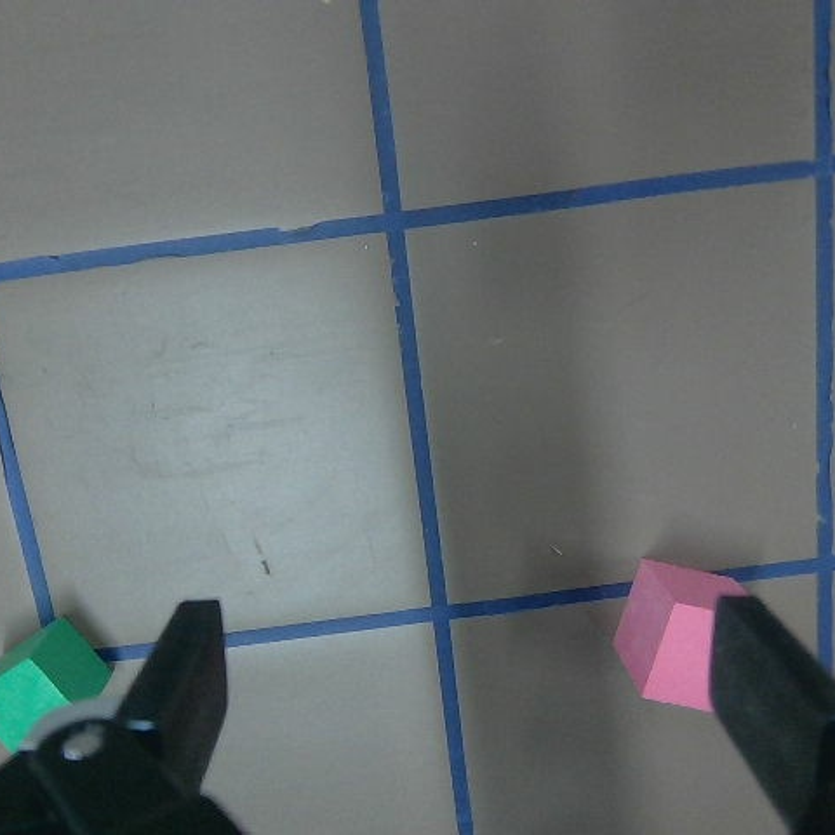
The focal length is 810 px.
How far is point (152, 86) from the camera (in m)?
0.43
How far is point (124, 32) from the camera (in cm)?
42.3
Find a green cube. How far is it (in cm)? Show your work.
Pixel: (53, 670)
Edge pixels: (13, 650), (53, 709)
Apparent size = sqrt((53 - 13)^2 + (709 - 650)^2) = 71 px
Actual size: about 4.3 cm
Depth = focal length * actual size / apparent size = 810 * 4.3 / 71 = 49.1 cm
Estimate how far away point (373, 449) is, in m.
0.48
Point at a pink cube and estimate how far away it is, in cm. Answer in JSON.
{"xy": [663, 635], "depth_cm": 44.4}
